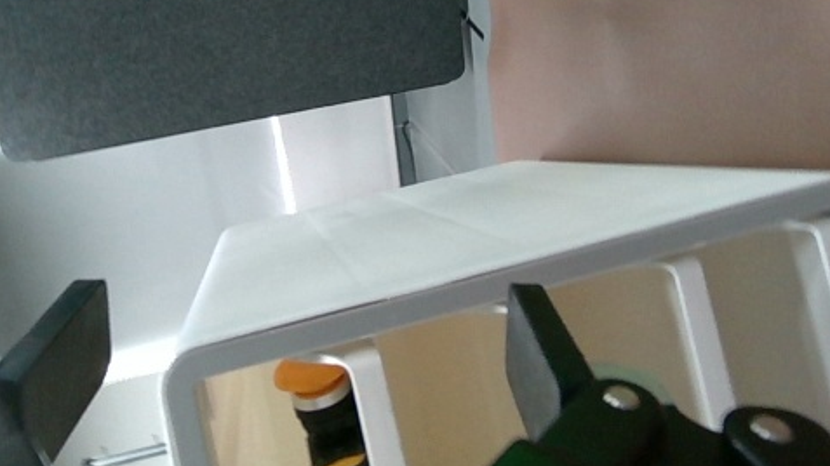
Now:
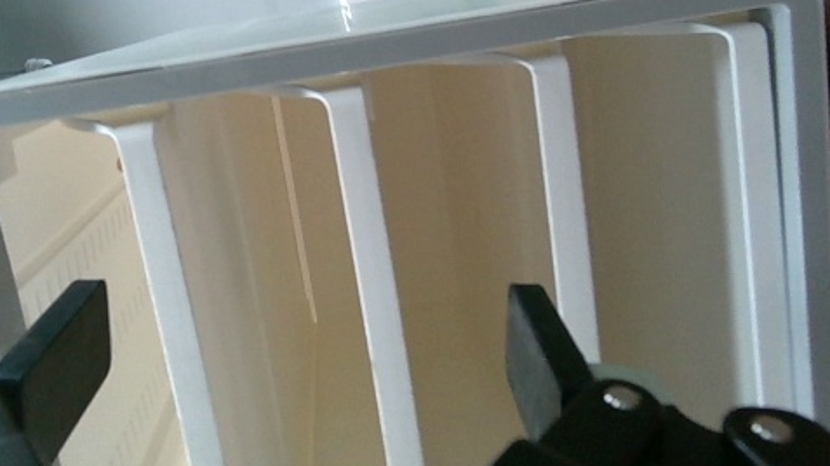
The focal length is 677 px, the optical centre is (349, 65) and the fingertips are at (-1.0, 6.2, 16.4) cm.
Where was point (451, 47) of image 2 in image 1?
[620, 260]
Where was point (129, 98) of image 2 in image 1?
[366, 328]
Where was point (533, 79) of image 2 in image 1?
[675, 278]
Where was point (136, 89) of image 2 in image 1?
[374, 319]
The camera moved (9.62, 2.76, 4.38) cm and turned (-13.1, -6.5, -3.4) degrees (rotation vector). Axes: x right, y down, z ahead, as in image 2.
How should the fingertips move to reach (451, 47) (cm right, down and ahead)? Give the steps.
In image 1: (620, 260)
Lens distortion: small
Corrected for the turn = (620, 260) rotated by (13.1, 6.5, 3.4) degrees = (692, 124)
Disparity in x = 692 - 451 = 241 px
Pixels from centre = 692 - 349 = 343 px
Depth = (focal length * move right - pixels from centre * move ahead) / disparity = (677 * 9.62 - 343 * 4.38) / 241 = (6512.74 - 1502.34) / 241 = 5010.4 / 241 = 20.8 cm
Right of the camera = (x - centre x) * depth / focal length = (451 - 349) * 20.8 / 677 = 3.1 cm
Down from the camera = (y - centre y) * depth / focal length = (47 - 65) * 20.8 / 677 = -0.6 cm
Offset = (right, down, depth) - fingertips = (3.1, -0.6, 20.8) - (-1.0, 6.2, 16.4) = (4.1, -6.8, 4.4) cm
Between the fingers? no
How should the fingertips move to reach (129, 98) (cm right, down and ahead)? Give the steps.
In image 1: (366, 328)
Lens distortion: small
Corrected for the turn = (366, 328) rotated by (13.1, 6.5, 3.4) degrees = (430, 166)
Disparity in x = 430 - 129 = 301 px
Pixels from centre = 430 - 349 = 81 px
Depth = (focal length * move right - pixels from centre * move ahead) / disparity = (677 * 9.62 - 81 * 4.38) / 301 = (6512.74 - 354.78) / 301 = 6157.96 / 301 = 20.5 cm
Right of the camera = (x - centre x) * depth / focal length = (129 - 349) * 20.5 / 677 = -6.7 cm
Down from the camera = (y - centre y) * depth / focal length = (98 - 65) * 20.5 / 677 = 1.0 cm
Offset = (right, down, depth) - fingertips = (-6.7, 1.0, 20.5) - (-1.0, 6.2, 16.4) = (-5.7, -5.2, 4.1) cm
Between the fingers? no
